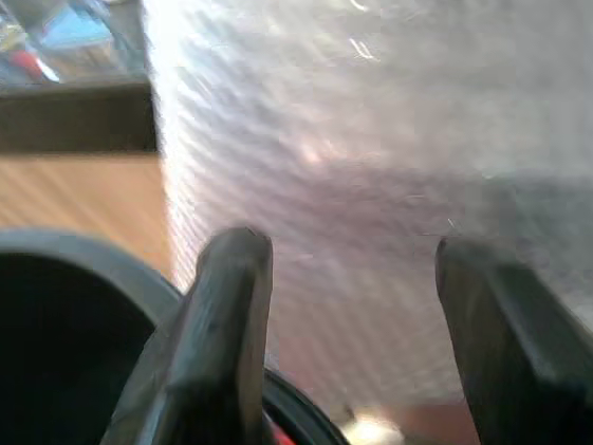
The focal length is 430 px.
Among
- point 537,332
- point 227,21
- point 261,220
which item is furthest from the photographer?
point 261,220

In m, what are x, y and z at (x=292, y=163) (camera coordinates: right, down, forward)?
(-0.001, -0.017, 0.125)

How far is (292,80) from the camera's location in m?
0.110

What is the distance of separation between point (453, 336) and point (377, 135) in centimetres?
5.4

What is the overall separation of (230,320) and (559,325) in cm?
4.8

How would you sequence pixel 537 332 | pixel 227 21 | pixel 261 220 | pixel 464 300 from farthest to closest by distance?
pixel 261 220 > pixel 227 21 > pixel 464 300 > pixel 537 332

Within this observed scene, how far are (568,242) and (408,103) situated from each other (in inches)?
2.78

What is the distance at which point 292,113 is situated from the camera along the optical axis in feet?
0.380

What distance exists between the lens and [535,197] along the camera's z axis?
12.0 centimetres

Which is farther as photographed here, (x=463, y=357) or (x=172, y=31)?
(x=172, y=31)

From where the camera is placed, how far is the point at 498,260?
0.076 m

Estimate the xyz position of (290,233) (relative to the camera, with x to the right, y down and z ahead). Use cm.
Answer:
(-0.2, 0.3, 14.1)

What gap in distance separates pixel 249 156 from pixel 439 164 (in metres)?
0.054

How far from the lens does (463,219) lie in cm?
12.7

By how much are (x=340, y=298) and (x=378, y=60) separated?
83 mm

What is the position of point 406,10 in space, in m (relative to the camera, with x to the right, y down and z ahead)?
(0.024, -0.047, 0.094)

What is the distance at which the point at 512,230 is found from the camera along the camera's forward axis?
0.128m

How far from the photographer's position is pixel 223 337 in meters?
0.061

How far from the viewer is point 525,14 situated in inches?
3.54

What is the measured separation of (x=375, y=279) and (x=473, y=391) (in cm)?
6.7

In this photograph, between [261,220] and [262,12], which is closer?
[262,12]

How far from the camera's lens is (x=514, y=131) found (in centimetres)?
10.8

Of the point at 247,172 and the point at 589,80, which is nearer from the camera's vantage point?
the point at 589,80
